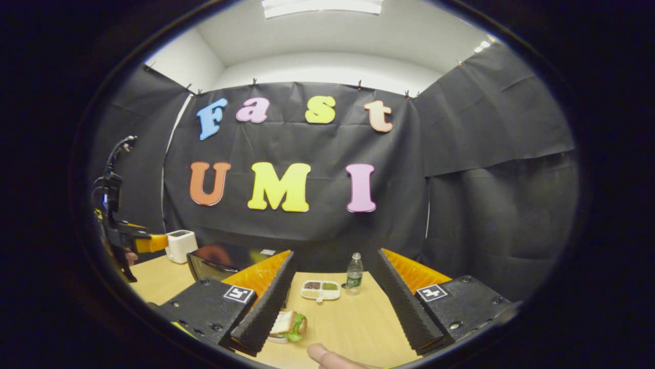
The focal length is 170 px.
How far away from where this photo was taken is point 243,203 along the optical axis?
34.03 inches

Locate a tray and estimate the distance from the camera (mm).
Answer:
[320,290], 570 mm

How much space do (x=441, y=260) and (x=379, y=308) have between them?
0.542 m

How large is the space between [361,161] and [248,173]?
0.683 metres

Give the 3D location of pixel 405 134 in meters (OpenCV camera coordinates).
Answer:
(0.542, -0.436, 1.041)

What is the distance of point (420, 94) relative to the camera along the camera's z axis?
1.002 meters

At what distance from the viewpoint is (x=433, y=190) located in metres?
0.911

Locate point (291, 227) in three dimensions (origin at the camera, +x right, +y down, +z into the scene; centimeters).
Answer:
(-21.0, 25.1, 88.8)

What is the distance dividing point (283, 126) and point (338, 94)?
0.508 metres

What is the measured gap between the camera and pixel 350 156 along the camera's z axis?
0.990m

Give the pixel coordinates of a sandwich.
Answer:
[288,325]

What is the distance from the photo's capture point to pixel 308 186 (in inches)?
37.03

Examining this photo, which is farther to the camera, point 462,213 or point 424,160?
point 424,160

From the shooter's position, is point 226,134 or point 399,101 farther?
point 399,101

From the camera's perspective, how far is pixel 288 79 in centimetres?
105.8

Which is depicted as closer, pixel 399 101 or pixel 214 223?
pixel 214 223

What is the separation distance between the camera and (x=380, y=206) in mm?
961

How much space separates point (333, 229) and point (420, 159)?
2.592 feet

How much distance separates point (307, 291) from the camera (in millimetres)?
551
